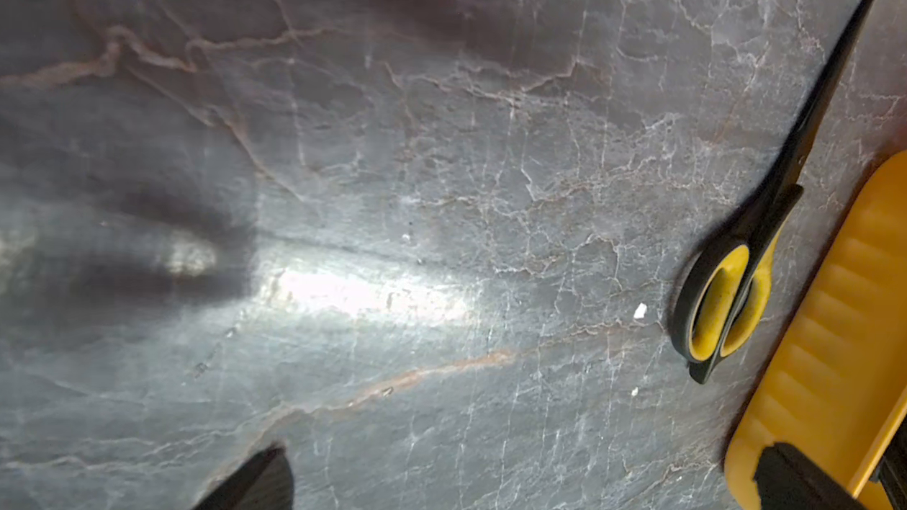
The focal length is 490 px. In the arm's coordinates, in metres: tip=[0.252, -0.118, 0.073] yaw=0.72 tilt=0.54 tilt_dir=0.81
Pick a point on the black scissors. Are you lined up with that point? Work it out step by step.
Black scissors: pixel (723, 296)
Where the gripper would land: (415, 299)
Offset right in the image ~ 0.133 m
Offset up in the image ~ -0.041 m
Image right, in the arm's axes = (cos(yaw), sin(yaw)) = (cos(0.72), sin(0.72)) = (0.752, 0.659)
Image up, in the arm's axes = (-sin(yaw), cos(yaw)) = (-0.659, 0.752)
Move = offset right * image right + offset up * image up = 0.133 * (0.752, 0.659) + (-0.041) * (-0.659, 0.752) = (0.127, 0.057) m
New position = tip + move = (0.252, -0.118) + (0.127, 0.057) = (0.379, -0.061) m
Length of the move = sqrt(0.127**2 + 0.057**2) = 0.139 m
Lined up (within 0.02 m)? 0.139 >= 0.02, so no
